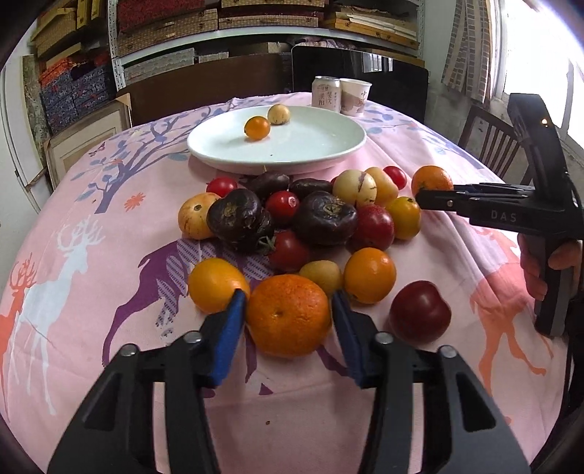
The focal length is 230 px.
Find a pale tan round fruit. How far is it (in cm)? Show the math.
Position in the image: (325, 274)
Edge pixels: (309, 262), (341, 287)
Apparent size = √((341 − 309)² + (287 − 262)²) = 41 px
Real size ≈ 2.6 cm
Depth = focal length × real size / apparent size = 230 × 2.6 / 41 = 14.6 cm
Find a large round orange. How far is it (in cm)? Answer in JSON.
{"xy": [288, 313], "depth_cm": 10.3}
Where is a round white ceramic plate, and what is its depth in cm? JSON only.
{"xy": [317, 139], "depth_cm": 32.4}
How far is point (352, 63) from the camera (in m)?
0.910
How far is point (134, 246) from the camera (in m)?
0.181
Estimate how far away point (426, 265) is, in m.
0.165
